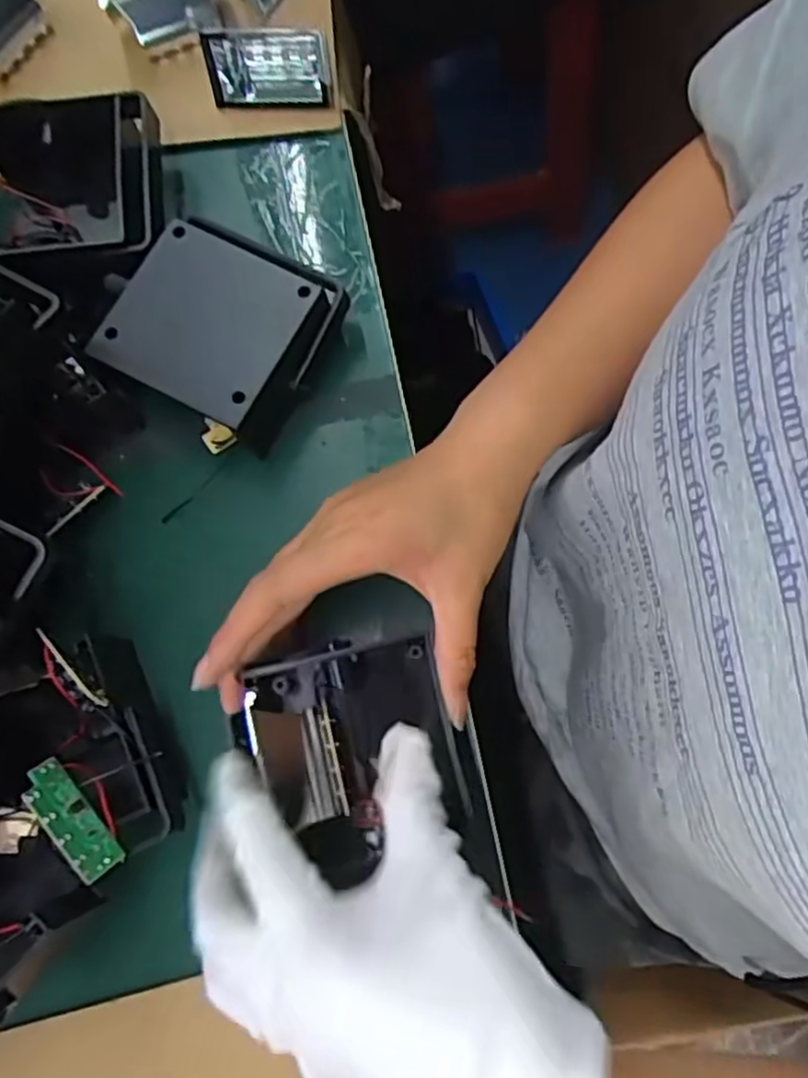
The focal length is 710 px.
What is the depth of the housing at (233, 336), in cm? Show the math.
Edges: (128, 279), (306, 381)
True size ≈ 10.1 cm
Apparent size = √((306 - 128)² + (381 - 279)²) = 205 px
Depth = focal length · true size / apparent size = 710 · 10.1 / 205 = 35.0 cm
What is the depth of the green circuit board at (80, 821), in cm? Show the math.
Edges: (31, 769), (108, 873)
True size ≈ 5.0 cm
Apparent size = √((108 - 31)² + (873 - 769)²) = 129 px
Depth = focal length · true size / apparent size = 710 · 5.0 / 129 = 27.5 cm
